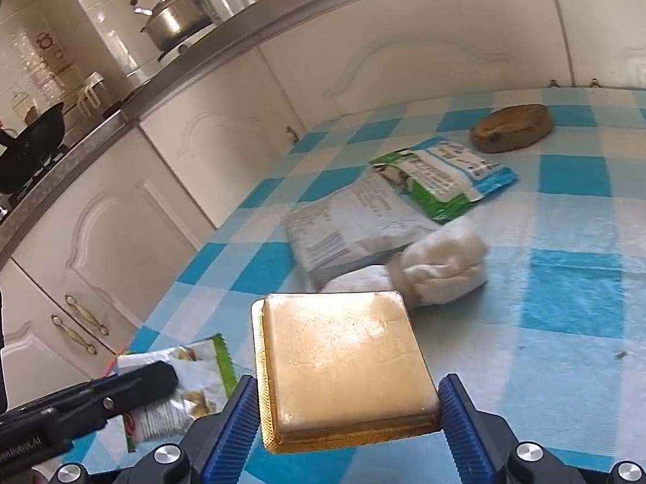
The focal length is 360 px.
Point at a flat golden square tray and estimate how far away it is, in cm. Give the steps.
Position in the image: (345, 361)
Opposite edges: (256, 376), (424, 361)
Size in pixels = √((424 - 256)² + (376 - 361)²) = 169 px
Real size ≈ 5.6 cm
Depth = focal length × real size / size in pixels = 360 × 5.6 / 169 = 11.9 cm
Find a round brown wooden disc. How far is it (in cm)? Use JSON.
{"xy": [513, 126], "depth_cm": 26.3}
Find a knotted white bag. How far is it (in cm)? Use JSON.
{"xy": [440, 261], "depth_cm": 17.0}
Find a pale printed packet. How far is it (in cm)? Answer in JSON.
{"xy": [351, 231], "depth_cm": 23.0}
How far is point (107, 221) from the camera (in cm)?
63.6
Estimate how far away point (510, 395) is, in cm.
14.4
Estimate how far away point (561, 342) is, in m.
0.148
